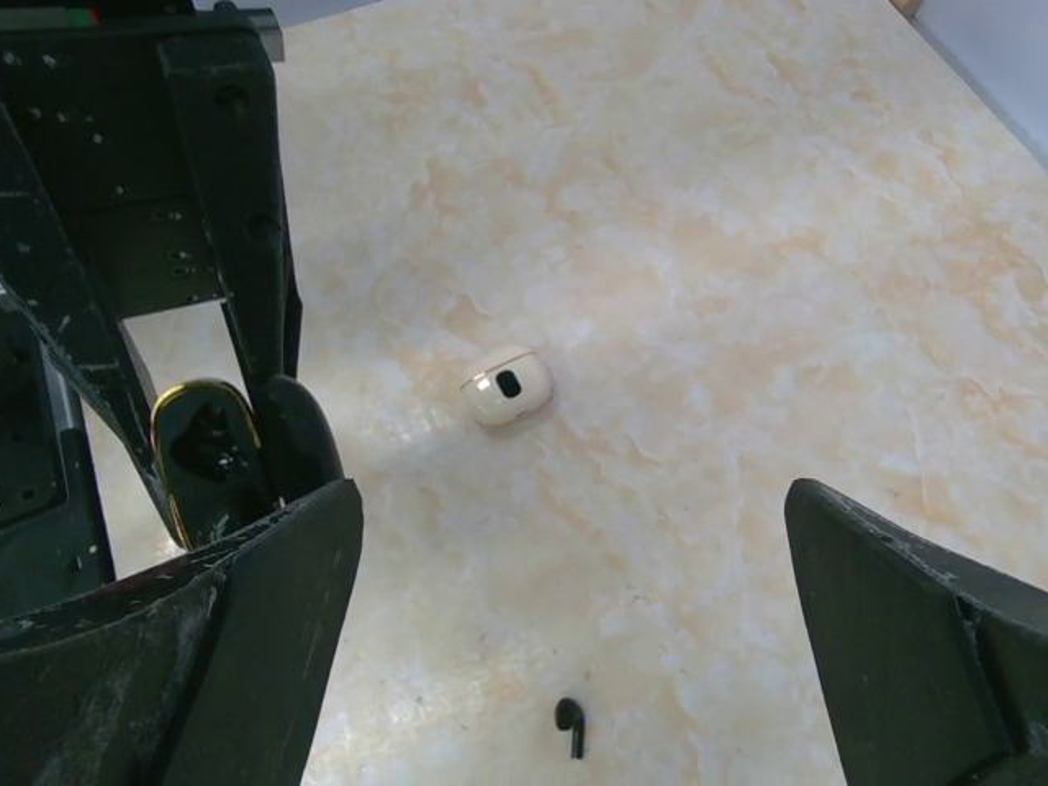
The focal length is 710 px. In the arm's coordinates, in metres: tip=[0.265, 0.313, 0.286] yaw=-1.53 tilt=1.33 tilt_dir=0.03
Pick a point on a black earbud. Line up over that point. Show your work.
Black earbud: pixel (565, 711)
Going straight down, the gripper lands at: (554, 655)
Gap right in the picture ≈ 0.007 m
Gap up in the picture ≈ -0.029 m
Picture right, in the arm's axes = (cos(yaw), sin(yaw)) = (cos(-1.53), sin(-1.53)) = (0.041, -0.999)
Picture up, in the arm's axes = (-sin(yaw), cos(yaw)) = (0.999, 0.041)
Move = gap right · picture right + gap up · picture up = 0.007 · (0.041, -0.999) + (-0.029) · (0.999, 0.041) = (-0.029, -0.008) m
New position = tip + move = (0.265, 0.313) + (-0.029, -0.008) = (0.236, 0.305) m
Length of the move = √((-0.029)² + (-0.008)²) = 0.030 m
Lined up to begin with (within 0.02 m)? 0.030 ≥ 0.02, so no
